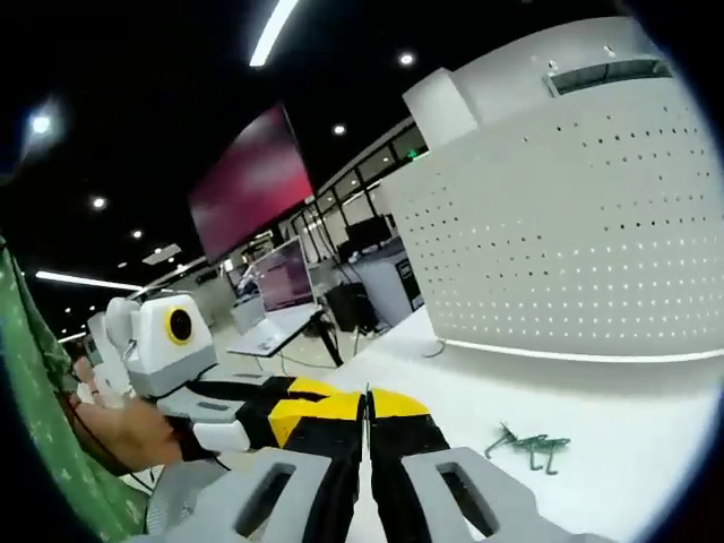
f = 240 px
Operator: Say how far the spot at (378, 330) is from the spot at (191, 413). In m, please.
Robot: approx. 2.630 m
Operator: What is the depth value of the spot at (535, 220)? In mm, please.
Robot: approx. 251 mm
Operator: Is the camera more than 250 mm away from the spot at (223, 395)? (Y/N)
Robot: N
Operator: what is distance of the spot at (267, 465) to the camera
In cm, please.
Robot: approx. 4.6 cm
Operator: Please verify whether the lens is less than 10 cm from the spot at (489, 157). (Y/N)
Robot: N
